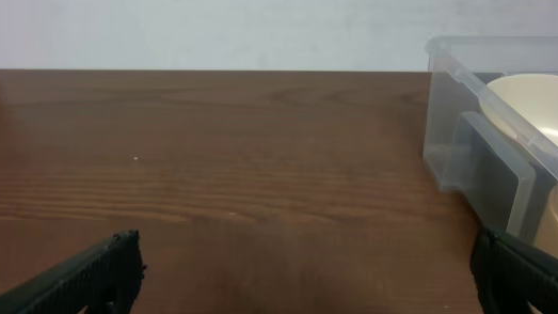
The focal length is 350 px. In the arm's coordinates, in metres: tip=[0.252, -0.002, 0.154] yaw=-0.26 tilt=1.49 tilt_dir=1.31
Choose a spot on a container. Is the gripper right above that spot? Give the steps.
Container: pixel (493, 159)
Spot straight below the gripper: below the image
Gap right in the image ≈ 0.156 m
Gap up in the image ≈ 0.154 m
Image right, in the arm's axes = (cos(yaw), sin(yaw)) = (cos(-0.26), sin(-0.26)) = (0.966, -0.257)
Image up, in the arm's axes = (-sin(yaw), cos(yaw)) = (0.257, 0.966)
Move = gap right × image right + gap up × image up = 0.156 × (0.966, -0.257) + 0.154 × (0.257, 0.966) = (0.190, 0.109) m
New position = tip + move = (0.252, -0.002) + (0.190, 0.109) = (0.442, 0.107) m
Length of the move = √(0.190² + 0.109²) = 0.219 m
Lined up (within 0.02 m)? 0.219 ≥ 0.02, so no
